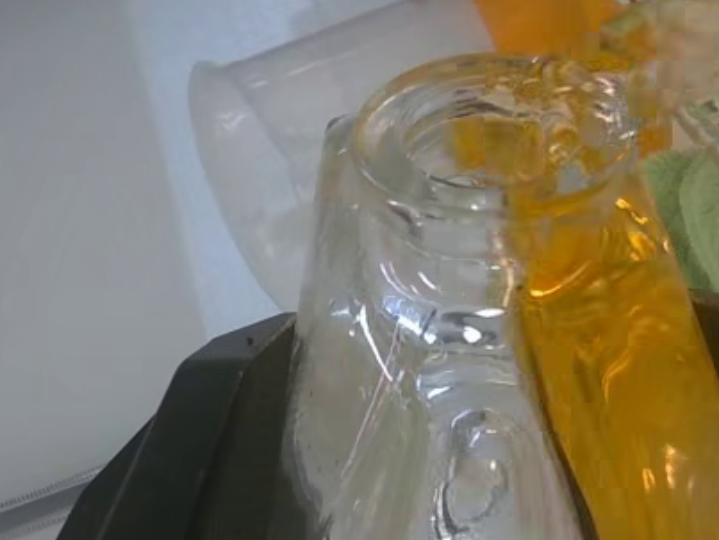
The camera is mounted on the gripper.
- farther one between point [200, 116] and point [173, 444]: point [200, 116]
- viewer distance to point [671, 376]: 7.6 centimeters
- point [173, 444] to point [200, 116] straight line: 38.6 centimeters
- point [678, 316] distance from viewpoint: 8.1 centimeters
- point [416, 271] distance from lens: 8.9 centimeters
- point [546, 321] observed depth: 8.3 centimeters
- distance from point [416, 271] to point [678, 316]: 3.2 centimeters
